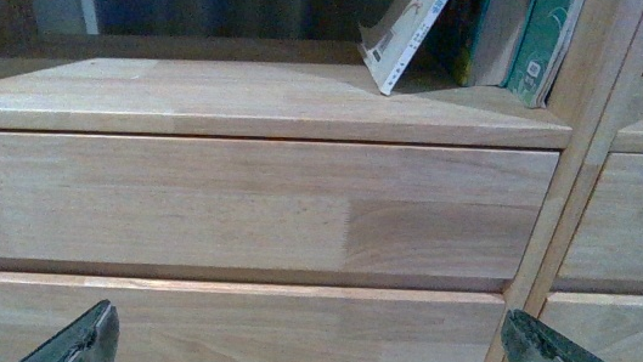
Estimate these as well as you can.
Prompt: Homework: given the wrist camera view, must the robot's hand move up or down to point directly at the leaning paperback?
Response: up

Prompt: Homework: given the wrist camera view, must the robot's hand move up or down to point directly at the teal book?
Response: up

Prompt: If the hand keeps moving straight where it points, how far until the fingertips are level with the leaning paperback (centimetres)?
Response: 39.0 cm

